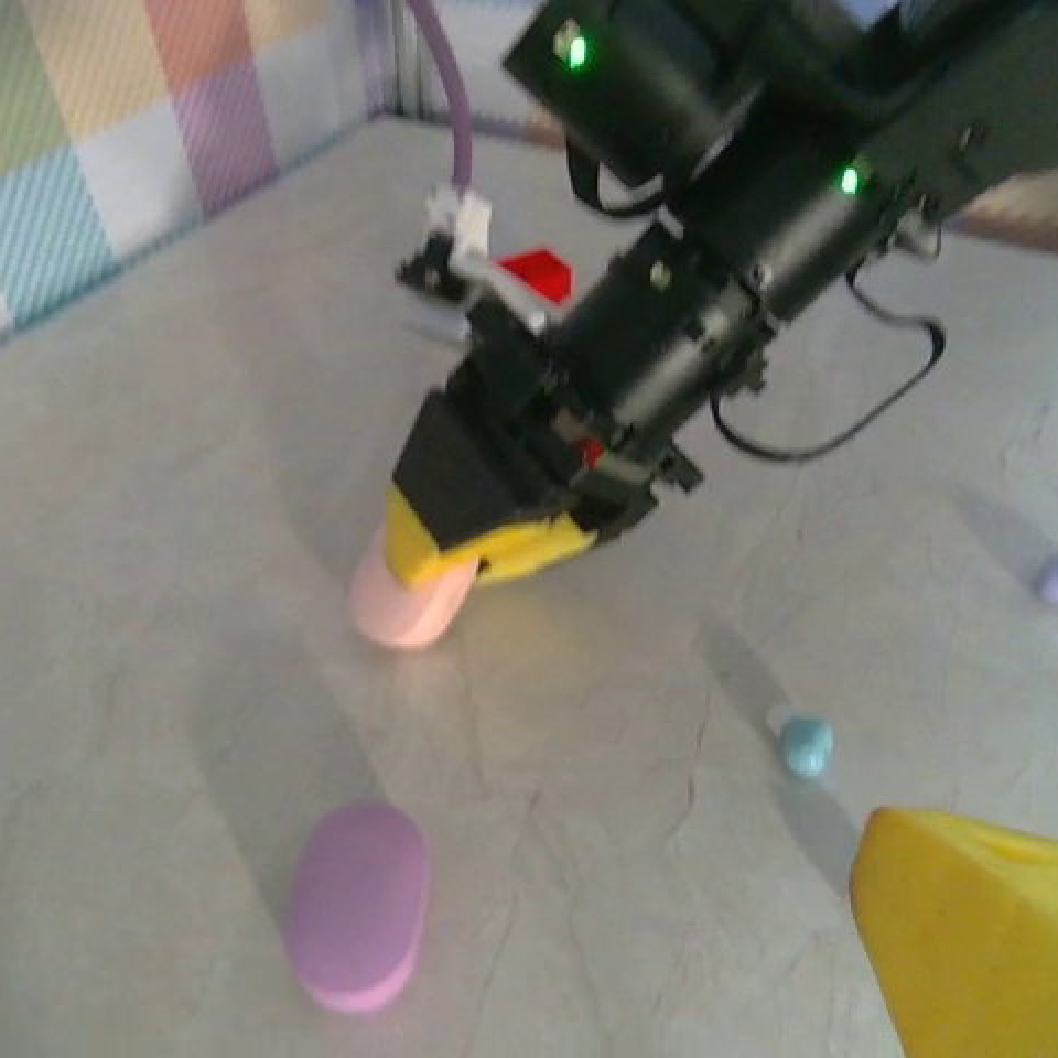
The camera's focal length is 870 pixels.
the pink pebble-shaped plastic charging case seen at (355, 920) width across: 0.040 m
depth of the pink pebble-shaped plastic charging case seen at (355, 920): 0.252 m
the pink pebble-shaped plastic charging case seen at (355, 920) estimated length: 0.060 m
